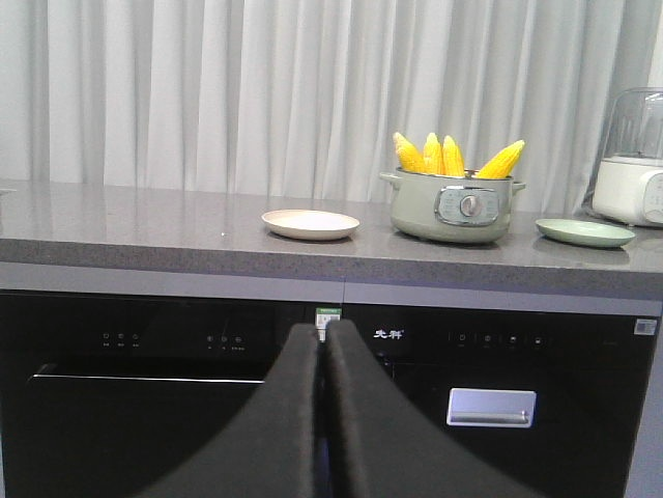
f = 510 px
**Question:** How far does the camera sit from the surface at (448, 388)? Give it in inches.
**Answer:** 36.7in or so.

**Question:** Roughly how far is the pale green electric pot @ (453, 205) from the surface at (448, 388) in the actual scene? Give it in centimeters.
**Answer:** It comes to 32.9cm.

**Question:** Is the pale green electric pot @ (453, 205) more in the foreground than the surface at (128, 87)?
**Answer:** Yes.

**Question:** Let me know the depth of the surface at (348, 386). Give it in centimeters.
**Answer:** About 8.9cm from the camera.

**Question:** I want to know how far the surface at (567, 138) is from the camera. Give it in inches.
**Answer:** The surface at (567, 138) sits about 57.2in away.

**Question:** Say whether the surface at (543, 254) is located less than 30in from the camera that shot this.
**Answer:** No.

